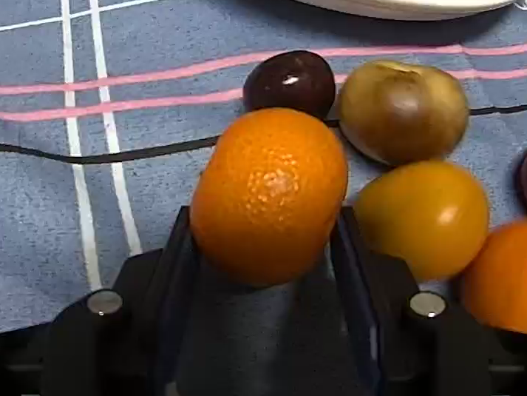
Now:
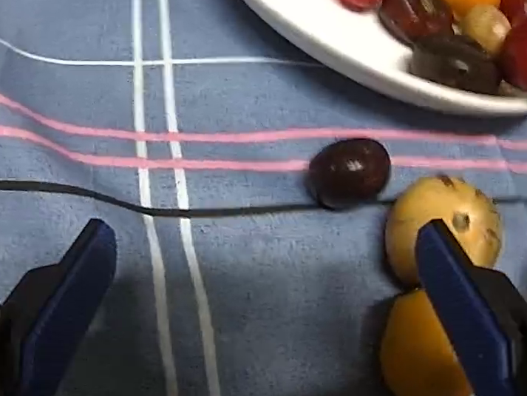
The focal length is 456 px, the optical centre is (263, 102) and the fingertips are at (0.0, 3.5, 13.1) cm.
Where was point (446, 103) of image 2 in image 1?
[395, 7]
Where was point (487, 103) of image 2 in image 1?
[441, 3]
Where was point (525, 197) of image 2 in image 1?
[500, 106]
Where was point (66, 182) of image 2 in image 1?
out of view
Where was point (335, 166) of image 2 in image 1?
[270, 85]
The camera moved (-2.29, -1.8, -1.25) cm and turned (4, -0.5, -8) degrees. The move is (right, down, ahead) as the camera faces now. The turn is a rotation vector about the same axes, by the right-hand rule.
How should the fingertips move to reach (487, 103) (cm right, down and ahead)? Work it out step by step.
In image 1: (441, 3)
Lens distortion: too large to triangulate
Depth by eye: about 17.6 cm
Right of the camera: about 9.5 cm
Down from the camera: about 0.1 cm
Offset = (right, down, depth) - fingertips = (9.5, 0.1, 17.6) - (0.0, 3.5, 13.1) = (9.5, -3.4, 4.5) cm
Would closing now pinch that exact spot? no
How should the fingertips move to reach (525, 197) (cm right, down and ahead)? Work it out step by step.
In image 1: (500, 106)
Lens distortion: too large to triangulate
Depth by eye: about 19.3 cm
Right of the camera: about 12.8 cm
Down from the camera: about 4.7 cm
Offset = (right, down, depth) - fingertips = (12.8, 4.7, 19.3) - (0.0, 3.5, 13.1) = (12.8, 1.2, 6.2) cm
Would closing now pinch that exact spot? no
